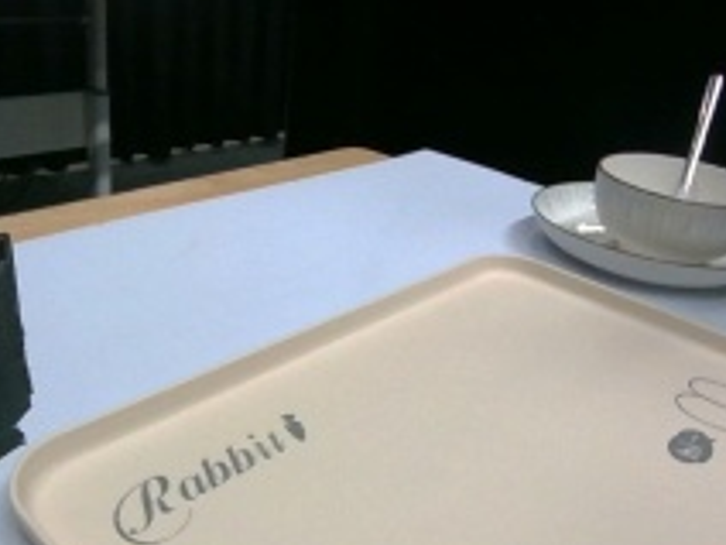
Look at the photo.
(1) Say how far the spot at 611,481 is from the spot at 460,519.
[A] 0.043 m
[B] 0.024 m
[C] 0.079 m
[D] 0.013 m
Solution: C
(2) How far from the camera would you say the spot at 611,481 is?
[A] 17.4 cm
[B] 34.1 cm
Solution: B
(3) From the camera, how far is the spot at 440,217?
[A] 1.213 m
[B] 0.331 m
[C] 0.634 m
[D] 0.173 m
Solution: C
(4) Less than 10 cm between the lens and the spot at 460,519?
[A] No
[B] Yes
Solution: A
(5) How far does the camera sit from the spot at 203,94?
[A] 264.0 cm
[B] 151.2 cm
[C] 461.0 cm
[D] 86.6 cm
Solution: A
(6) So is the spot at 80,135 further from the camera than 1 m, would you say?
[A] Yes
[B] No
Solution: A
